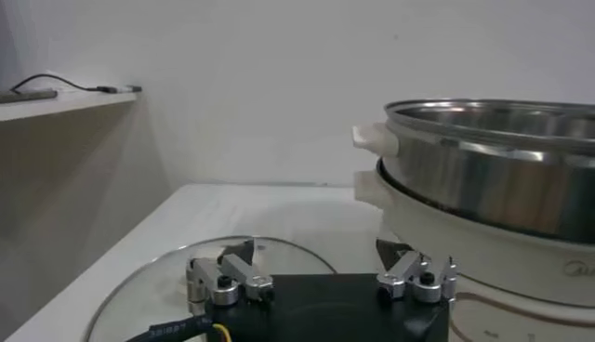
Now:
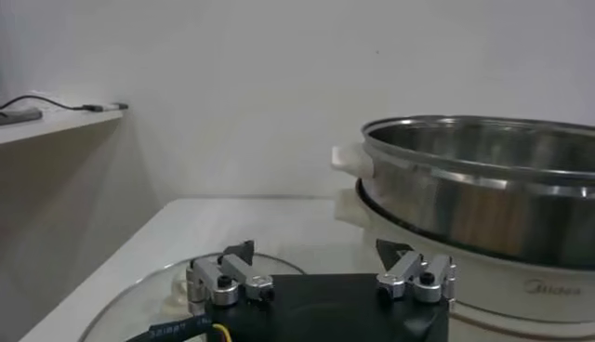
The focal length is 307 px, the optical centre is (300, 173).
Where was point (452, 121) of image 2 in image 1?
[479, 105]
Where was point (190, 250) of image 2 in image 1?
[202, 234]
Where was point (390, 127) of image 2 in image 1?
[414, 109]
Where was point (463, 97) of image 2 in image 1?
[483, 84]
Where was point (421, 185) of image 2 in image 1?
[449, 160]
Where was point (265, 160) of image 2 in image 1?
[278, 146]
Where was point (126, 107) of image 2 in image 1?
[140, 90]
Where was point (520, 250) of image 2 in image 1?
[557, 228]
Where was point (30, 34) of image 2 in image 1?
[45, 15]
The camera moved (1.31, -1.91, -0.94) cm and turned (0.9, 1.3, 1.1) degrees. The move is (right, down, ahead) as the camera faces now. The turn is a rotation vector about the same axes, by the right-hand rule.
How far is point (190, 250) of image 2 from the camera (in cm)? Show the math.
In image 1: (202, 234)
Lens distortion: small
Corrected for the turn = (202, 234) rotated by (-0.9, -1.3, -1.1) degrees = (195, 241)
Disparity in y = 241 - 250 = -9 px, too small to triangulate
Estimated depth ≈ 51.9 cm
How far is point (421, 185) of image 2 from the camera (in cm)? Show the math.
In image 1: (449, 160)
Lens distortion: small
Corrected for the turn = (449, 160) rotated by (-0.9, -1.3, -1.1) degrees = (440, 162)
Disparity in y = 162 - 185 = -23 px
Pixels from centre = 162 - 173 = -11 px
Depth = (focal length · move down - pixels from centre · move ahead) / disparity = (307 · (-1.91) - (-11) · (-0.94)) / (-23) = (-586.37 - 10.34) / (-23) = -596.71 / (-23) = 25.9 cm
